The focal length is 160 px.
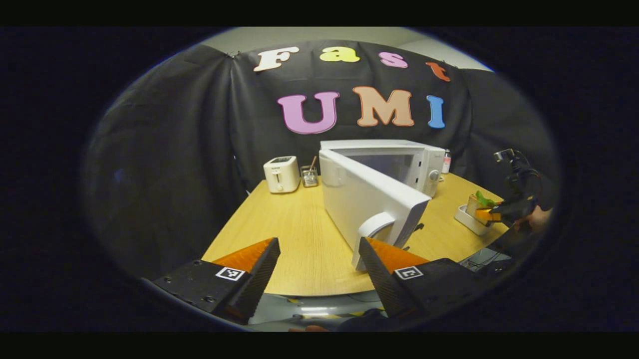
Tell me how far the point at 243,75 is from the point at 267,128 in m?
0.41

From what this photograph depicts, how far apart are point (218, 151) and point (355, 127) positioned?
2.410ft

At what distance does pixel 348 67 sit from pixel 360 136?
46.2 cm

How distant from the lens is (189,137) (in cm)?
49.7

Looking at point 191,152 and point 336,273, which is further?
point 191,152

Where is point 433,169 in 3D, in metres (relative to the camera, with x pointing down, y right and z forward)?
(-0.055, 0.382, 0.439)

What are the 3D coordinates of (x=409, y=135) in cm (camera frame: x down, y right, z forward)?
(-31.7, 51.8, 79.0)

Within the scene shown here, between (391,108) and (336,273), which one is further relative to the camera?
(391,108)

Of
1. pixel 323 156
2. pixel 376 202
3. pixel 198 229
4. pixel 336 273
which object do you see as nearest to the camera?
pixel 376 202

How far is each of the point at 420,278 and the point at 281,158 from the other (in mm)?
823

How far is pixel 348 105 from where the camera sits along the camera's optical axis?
730mm

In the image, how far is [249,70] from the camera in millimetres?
608

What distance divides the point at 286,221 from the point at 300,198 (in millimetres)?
178

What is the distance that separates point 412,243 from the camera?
32.1 cm

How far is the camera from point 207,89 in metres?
0.51

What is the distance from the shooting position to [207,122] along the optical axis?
587 millimetres

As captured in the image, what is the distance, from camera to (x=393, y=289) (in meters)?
0.06

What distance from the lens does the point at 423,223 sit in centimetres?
38.6

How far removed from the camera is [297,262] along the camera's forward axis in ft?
1.04

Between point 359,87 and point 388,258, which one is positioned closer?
point 388,258

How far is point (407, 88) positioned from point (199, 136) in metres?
1.12

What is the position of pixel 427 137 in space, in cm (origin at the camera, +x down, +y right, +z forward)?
(-32.1, 66.1, 78.5)

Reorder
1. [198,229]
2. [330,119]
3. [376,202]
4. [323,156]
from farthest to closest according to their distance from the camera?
[330,119] → [198,229] → [323,156] → [376,202]
